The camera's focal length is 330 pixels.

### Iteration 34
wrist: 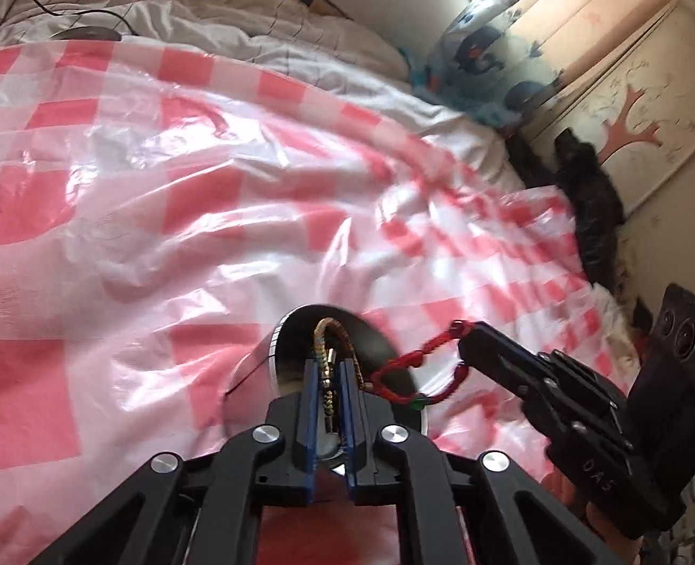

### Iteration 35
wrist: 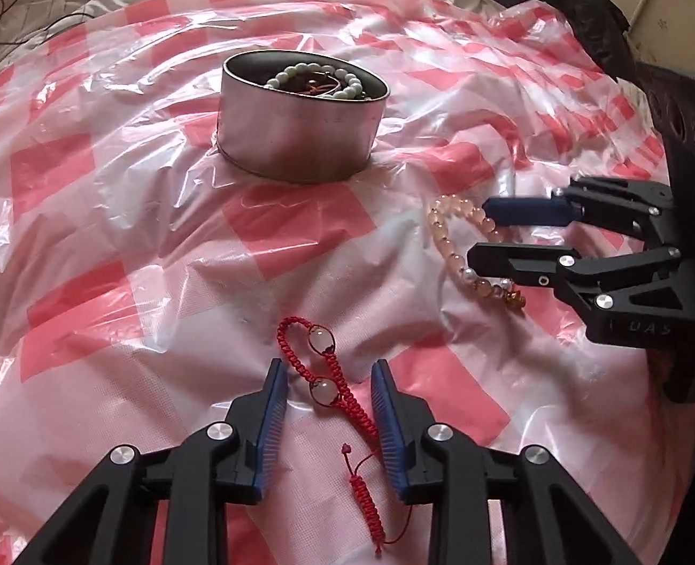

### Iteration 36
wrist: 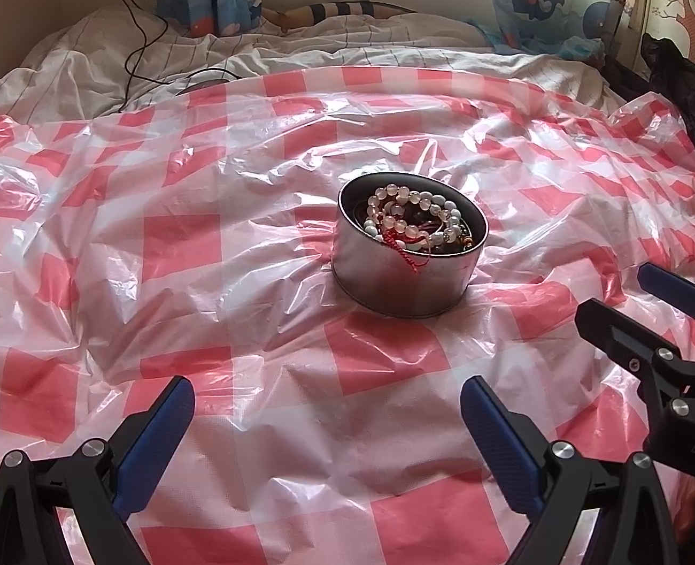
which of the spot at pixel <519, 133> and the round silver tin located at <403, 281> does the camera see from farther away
The spot at pixel <519, 133>
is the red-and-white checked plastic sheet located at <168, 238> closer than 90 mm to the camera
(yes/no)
No
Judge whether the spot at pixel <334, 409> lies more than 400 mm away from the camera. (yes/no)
No
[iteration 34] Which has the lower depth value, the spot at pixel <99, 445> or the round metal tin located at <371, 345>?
The spot at pixel <99, 445>
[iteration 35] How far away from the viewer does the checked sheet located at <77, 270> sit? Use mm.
Roughly 109 mm
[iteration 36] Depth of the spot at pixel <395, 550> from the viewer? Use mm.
Roughly 110 mm
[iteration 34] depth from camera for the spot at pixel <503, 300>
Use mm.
Roughly 382 mm
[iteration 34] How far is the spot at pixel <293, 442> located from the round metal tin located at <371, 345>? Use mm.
Roughly 115 mm
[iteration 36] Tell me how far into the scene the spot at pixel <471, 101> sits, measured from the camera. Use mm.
Roughly 419 mm
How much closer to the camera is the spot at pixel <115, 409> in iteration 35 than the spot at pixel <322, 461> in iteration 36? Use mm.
50 mm
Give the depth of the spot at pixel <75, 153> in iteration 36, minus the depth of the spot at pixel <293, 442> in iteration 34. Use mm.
213 mm
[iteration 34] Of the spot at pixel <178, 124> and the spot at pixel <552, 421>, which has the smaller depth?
The spot at pixel <552, 421>
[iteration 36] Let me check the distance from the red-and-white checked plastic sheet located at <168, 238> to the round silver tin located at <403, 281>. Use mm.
Roughly 160 mm
